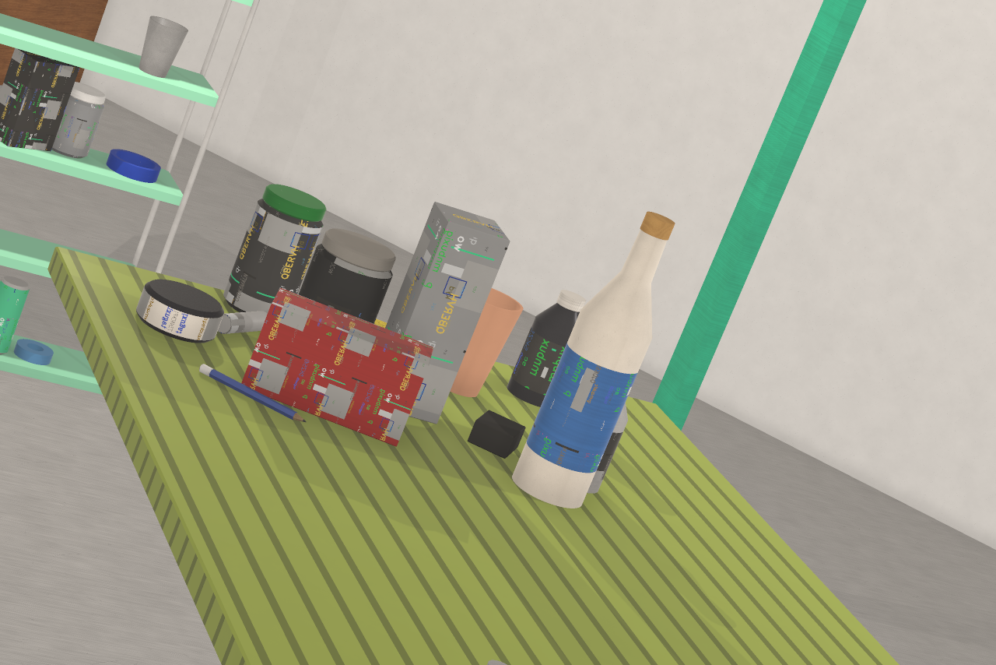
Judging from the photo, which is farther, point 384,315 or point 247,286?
point 384,315

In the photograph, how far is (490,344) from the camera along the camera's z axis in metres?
2.602

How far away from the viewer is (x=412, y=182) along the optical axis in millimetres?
6183

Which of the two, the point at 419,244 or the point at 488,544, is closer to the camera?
the point at 488,544

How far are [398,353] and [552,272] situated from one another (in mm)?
3710

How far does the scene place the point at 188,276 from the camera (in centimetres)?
527.0

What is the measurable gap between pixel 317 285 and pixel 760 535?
1.777 feet

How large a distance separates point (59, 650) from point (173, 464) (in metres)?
1.342

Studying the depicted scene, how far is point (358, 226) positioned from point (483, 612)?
4.243m

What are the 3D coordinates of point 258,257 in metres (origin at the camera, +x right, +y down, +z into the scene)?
(-0.255, -0.080, 2.576)

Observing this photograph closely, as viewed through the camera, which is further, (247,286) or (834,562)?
(834,562)

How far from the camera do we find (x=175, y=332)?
7.964 ft

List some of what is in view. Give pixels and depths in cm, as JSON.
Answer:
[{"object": "jar", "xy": [275, 248], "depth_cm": 257.0}, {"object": "box", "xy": [447, 296], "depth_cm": 244.6}]

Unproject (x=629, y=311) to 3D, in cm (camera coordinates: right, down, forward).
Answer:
(12.8, -2.1, 235.1)

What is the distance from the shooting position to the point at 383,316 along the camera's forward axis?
5.558 metres

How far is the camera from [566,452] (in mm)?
2380

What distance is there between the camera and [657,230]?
7.686 ft

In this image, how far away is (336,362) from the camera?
7.741ft
